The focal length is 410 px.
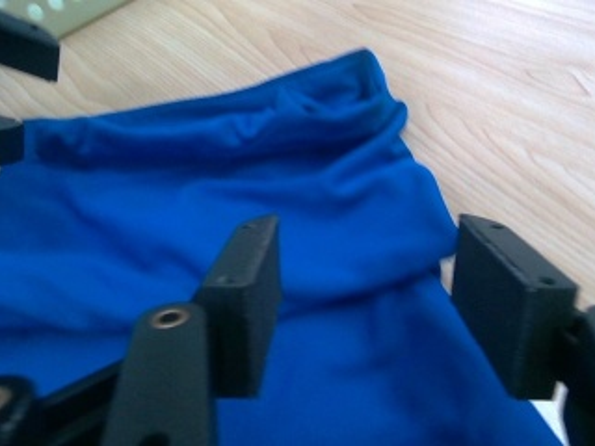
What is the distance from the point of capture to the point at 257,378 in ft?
0.245

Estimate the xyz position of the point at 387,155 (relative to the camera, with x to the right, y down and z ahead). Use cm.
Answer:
(3.9, -2.9, 17.2)

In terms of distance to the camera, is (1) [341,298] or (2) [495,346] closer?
(2) [495,346]

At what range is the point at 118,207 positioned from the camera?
185mm

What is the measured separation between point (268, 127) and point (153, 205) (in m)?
0.061

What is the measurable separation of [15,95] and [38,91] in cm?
1.4

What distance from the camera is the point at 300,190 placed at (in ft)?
0.556

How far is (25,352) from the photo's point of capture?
13.7cm

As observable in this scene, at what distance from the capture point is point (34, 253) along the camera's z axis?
0.176 metres

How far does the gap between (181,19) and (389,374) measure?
27.8cm

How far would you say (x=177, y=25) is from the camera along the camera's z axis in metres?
0.287

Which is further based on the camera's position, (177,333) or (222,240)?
(222,240)

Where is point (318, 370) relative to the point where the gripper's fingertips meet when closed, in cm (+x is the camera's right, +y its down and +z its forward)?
(-1.2, 4.1, 1.8)

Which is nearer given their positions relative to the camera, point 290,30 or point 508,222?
point 508,222

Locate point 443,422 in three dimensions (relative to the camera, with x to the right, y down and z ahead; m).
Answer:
(0.035, 0.047, 0.093)

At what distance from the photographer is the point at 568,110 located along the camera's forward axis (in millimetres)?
175

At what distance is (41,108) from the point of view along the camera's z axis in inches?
9.97

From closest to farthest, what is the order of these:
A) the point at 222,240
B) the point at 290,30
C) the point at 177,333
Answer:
the point at 177,333 → the point at 222,240 → the point at 290,30

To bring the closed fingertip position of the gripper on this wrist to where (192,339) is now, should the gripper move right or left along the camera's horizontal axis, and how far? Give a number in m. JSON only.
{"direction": "left", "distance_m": 0.034}

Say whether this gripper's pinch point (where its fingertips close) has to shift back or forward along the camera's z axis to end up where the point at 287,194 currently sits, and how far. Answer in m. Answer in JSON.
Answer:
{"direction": "forward", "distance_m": 0.059}

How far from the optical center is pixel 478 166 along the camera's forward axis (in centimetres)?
16.6

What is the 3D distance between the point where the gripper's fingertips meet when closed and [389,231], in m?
0.035

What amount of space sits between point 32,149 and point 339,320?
0.598ft

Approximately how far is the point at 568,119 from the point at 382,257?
0.385 ft

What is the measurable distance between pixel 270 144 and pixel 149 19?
18.6 centimetres

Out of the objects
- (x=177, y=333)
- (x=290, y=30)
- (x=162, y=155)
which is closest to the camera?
(x=177, y=333)

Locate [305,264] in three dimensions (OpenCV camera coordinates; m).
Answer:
(0.003, 0.015, 0.142)
